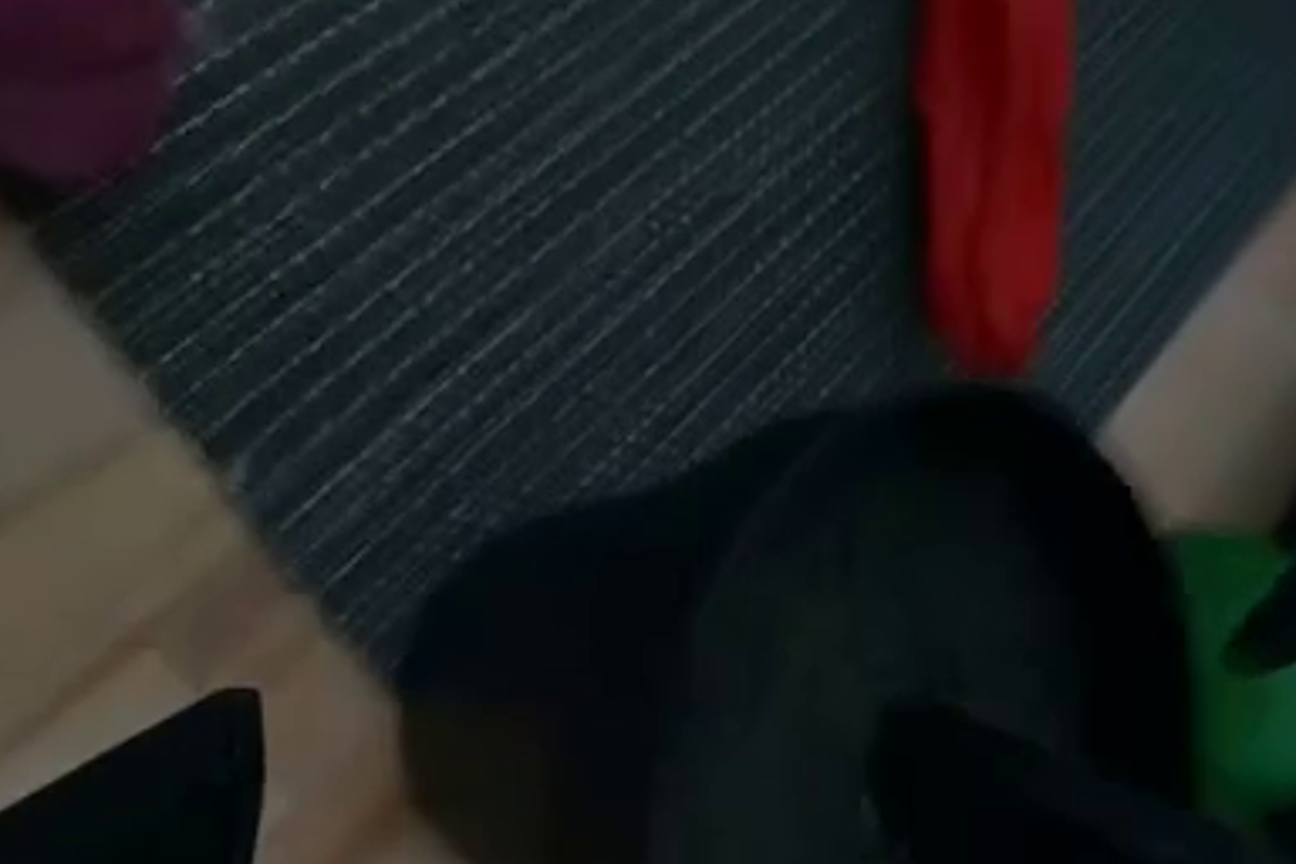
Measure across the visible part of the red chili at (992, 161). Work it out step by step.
Physical size ≈ 3.7 cm
Endpoints: (912, 161), (1064, 161)
Apparent size = 1064 - 912 = 152 px
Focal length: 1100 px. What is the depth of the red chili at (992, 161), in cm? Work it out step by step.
Depth = focal length × physical size / apparent size = 1100 × 3.7 / 152 = 26.8 cm
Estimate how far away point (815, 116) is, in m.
0.266
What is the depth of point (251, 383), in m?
0.198
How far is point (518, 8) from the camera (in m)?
0.221
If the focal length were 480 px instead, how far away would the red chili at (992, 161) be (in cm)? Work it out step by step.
Depth = focal length × physical size / apparent size = 480 × 3.7 / 152 = 11.7 cm
